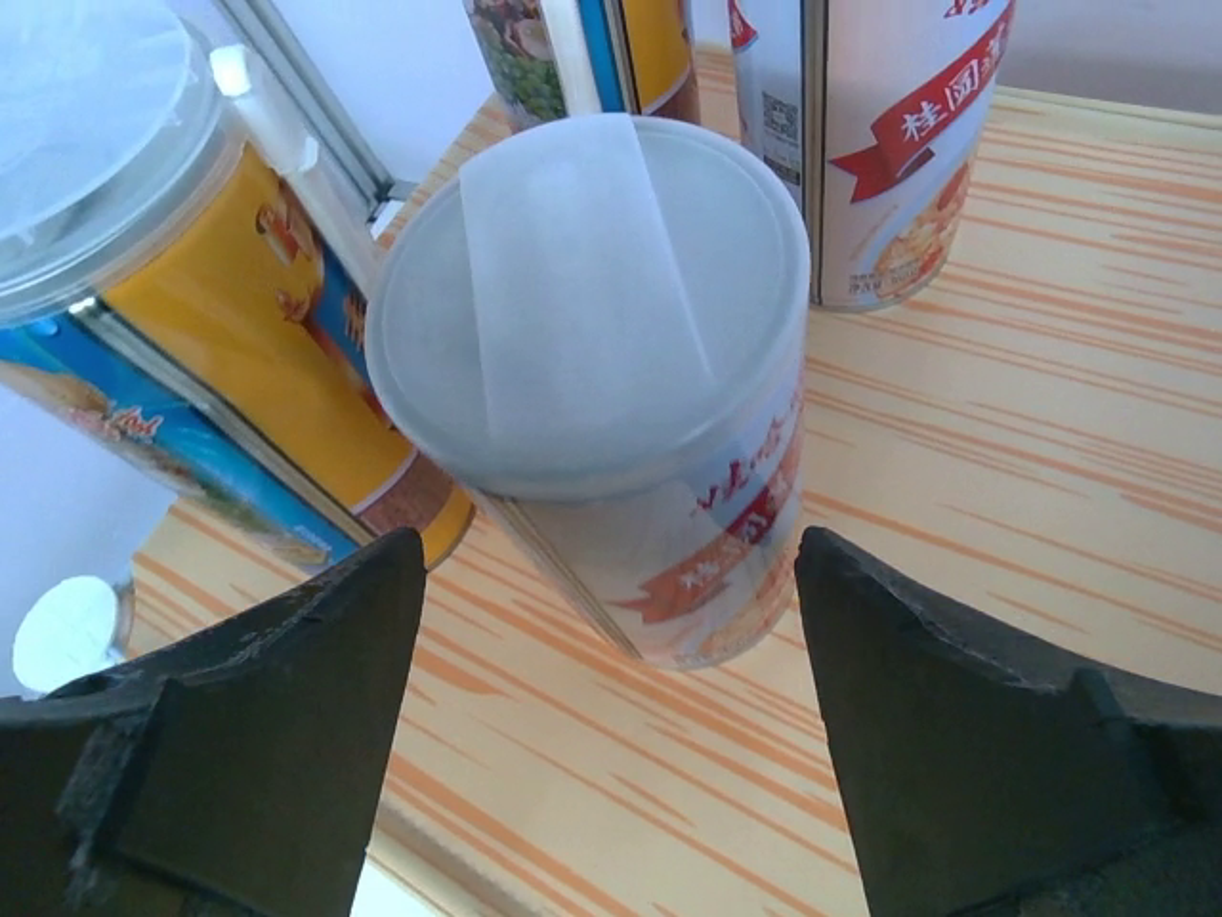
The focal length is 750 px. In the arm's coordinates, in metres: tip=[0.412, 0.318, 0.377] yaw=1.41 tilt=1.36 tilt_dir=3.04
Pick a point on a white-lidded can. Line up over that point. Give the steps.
White-lidded can: pixel (655, 501)
Spot straight below the gripper: (607, 542)
Gap right in the picture ≈ 0.018 m
Gap up in the picture ≈ -0.011 m (as if seen from straight overhead; perspective puts the point's pixel above the landing spot)
Picture right, in the arm's axes = (cos(yaw), sin(yaw)) = (cos(1.41), sin(1.41)) = (0.160, 0.987)
Picture up, in the arm's axes = (-sin(yaw), cos(yaw)) = (-0.987, 0.160)
Move = gap right × picture right + gap up × picture up = 0.018 × (0.160, 0.987) + (-0.011) × (-0.987, 0.160) = (0.014, 0.016) m
Goal = tip + move = (0.412, 0.318) + (0.014, 0.016) = (0.426, 0.334) m
Distance to move = √(0.014² + 0.016²) = 0.021 m
Lined up before moving (within 0.02 m)? 0.021 ≥ 0.02, so no
